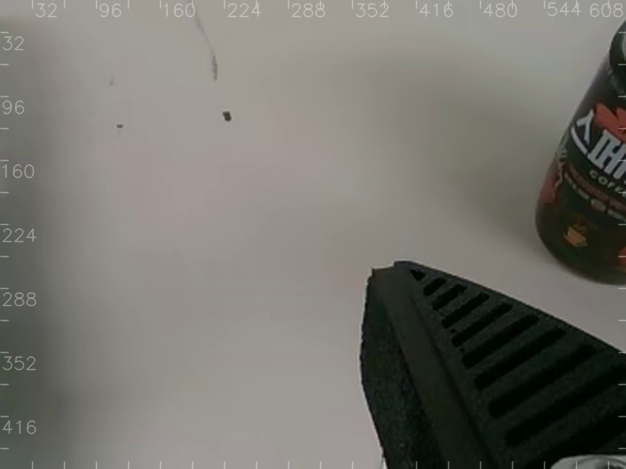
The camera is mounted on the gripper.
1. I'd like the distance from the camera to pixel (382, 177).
around 36.3 cm
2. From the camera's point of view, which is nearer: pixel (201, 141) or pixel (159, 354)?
pixel (159, 354)
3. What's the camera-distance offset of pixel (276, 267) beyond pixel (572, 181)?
around 4.4 cm
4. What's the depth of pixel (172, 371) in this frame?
around 31.2 cm
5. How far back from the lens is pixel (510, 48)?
around 40.3 cm
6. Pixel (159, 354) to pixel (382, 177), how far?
around 14.0 cm
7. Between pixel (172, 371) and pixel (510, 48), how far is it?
around 25.1 cm
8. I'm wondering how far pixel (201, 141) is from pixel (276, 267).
around 8.3 cm
